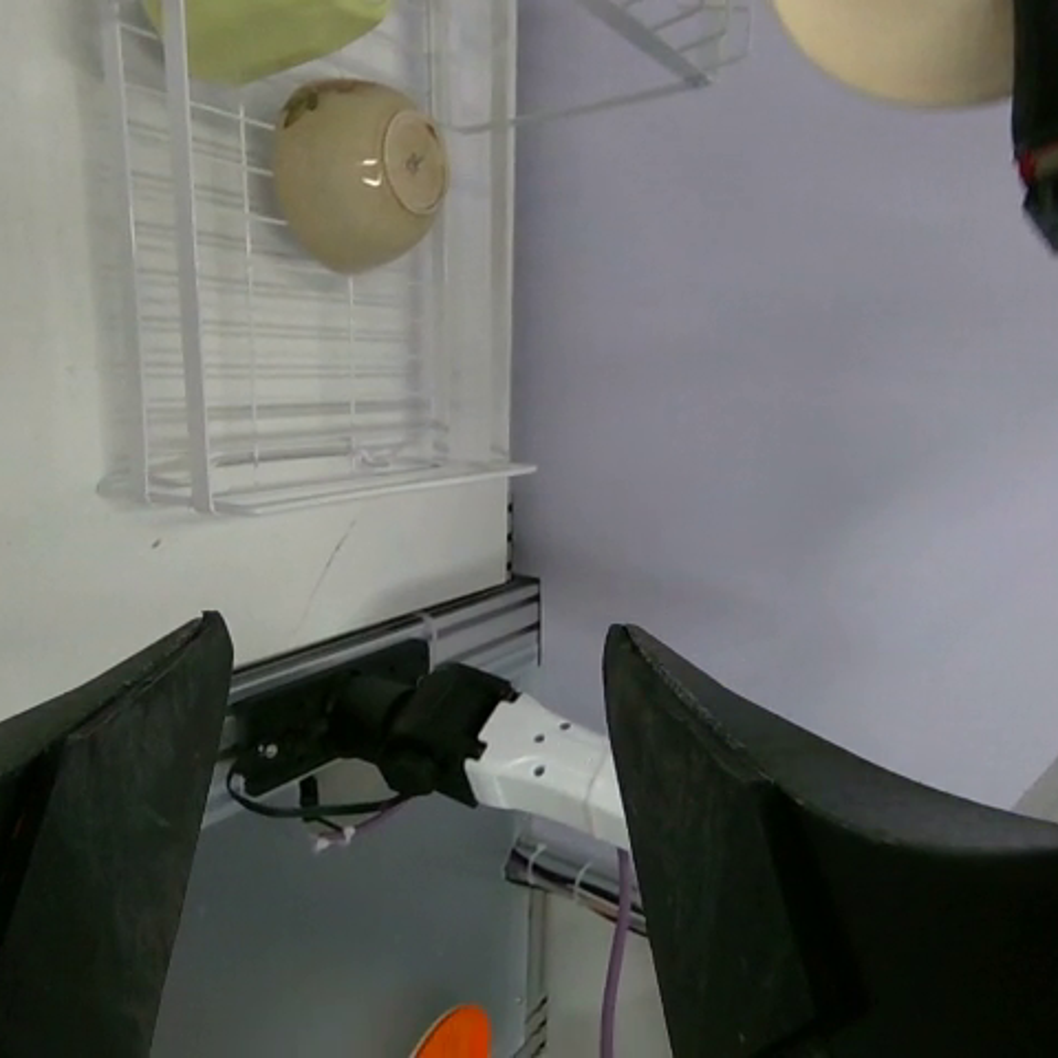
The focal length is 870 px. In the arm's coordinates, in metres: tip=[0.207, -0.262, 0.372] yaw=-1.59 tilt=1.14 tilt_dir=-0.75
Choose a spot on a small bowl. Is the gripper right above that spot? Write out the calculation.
Small bowl: pixel (360, 155)
Spot straight below the gripper: left of the image
Offset right in the image ≈ 0.274 m
Offset up in the image ≈ 0.184 m
Image right, in the arm's axes = (cos(yaw), sin(yaw)) = (cos(-1.59), sin(-1.59)) = (-0.019, -1.000)
Image up, in the arm's axes = (-sin(yaw), cos(yaw)) = (1.000, -0.019)
Move = offset right * image right + offset up * image up = 0.274 * (-0.019, -1.000) + 0.184 * (1.000, -0.019) = (0.179, -0.277) m
Goal = tip + move = (0.207, -0.262) + (0.179, -0.277) = (0.386, -0.539) m
Length of the move = sqrt(0.179^2 + (-0.277)^2) = 0.330 m
Lined up (within 0.02 m)? 0.330 >= 0.02, so no
